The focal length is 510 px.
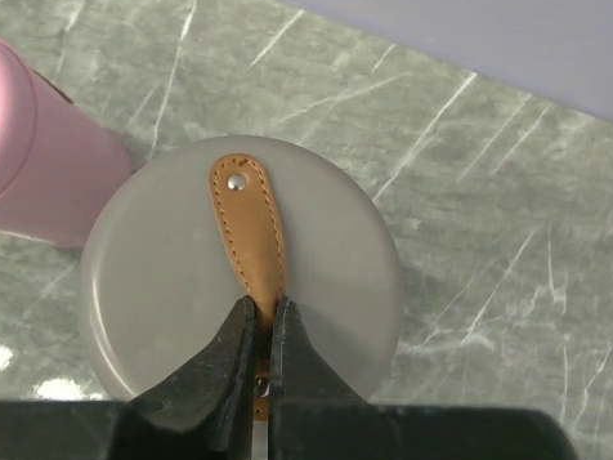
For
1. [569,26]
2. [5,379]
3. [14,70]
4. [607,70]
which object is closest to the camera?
[14,70]

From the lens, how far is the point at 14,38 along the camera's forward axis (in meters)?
0.432

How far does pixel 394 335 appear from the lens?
156 mm

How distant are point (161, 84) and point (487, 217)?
0.284 m

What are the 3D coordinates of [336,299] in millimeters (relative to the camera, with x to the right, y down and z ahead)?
(9, 21, 154)

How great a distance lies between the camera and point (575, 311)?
385 millimetres

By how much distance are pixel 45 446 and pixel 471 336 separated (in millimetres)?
386

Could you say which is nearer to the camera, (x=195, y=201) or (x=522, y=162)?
(x=195, y=201)

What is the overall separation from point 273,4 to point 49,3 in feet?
0.646

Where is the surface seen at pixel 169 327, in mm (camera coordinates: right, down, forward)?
(-41, 29, 149)

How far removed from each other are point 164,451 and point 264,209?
4.64 inches

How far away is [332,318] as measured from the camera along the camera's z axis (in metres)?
0.152

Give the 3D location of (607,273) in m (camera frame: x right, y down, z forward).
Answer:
(0.227, 0.033, 0.388)

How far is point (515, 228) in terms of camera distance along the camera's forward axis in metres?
0.395

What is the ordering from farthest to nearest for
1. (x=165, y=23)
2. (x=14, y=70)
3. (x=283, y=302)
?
(x=165, y=23) → (x=14, y=70) → (x=283, y=302)

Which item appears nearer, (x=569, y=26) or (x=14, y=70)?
(x=14, y=70)

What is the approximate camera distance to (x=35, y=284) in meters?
0.399

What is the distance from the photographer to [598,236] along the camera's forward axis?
1.288 feet

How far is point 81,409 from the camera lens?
33mm

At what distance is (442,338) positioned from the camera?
38.4cm

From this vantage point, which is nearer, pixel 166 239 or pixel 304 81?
pixel 166 239

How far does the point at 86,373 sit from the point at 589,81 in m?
0.436

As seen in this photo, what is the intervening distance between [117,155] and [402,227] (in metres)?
0.226
